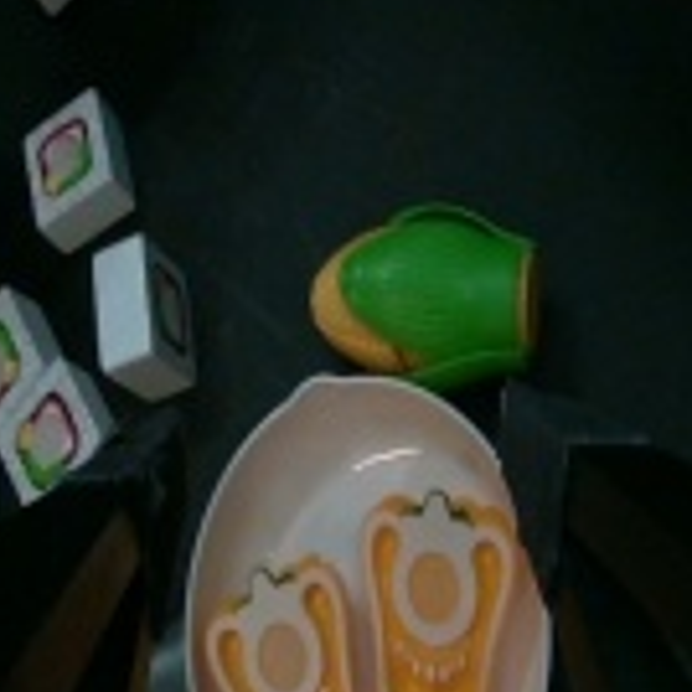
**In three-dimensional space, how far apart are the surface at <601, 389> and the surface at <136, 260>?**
16.5cm

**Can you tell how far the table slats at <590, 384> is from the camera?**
No table slats in view

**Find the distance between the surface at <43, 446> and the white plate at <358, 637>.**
13.6cm

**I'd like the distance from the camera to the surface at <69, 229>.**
33.6cm

